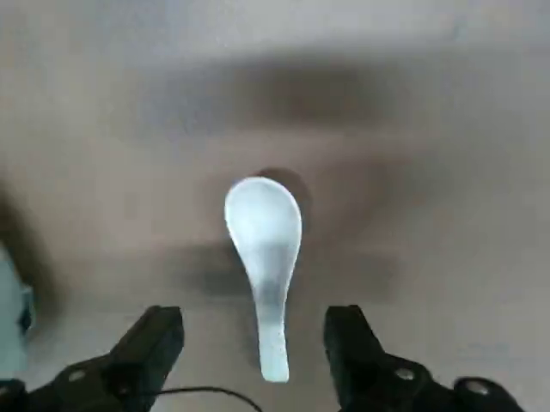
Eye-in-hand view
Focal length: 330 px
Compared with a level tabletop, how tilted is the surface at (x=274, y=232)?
3°
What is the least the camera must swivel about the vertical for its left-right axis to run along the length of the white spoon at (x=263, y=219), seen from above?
81°
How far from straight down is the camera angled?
25°
